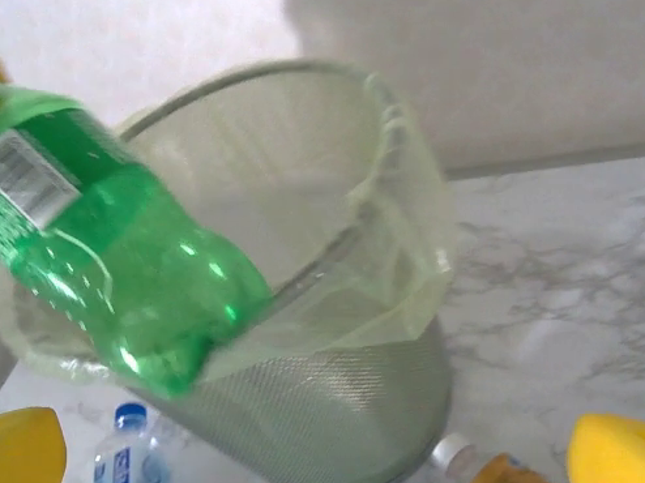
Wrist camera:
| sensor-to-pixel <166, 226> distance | 174mm |
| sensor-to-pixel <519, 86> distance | 577mm |
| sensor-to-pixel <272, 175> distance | 459mm |
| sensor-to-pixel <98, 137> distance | 173mm |
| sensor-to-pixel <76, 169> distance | 161mm |
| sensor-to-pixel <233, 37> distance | 599mm |
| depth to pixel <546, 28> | 521mm |
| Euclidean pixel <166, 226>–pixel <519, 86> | 515mm |
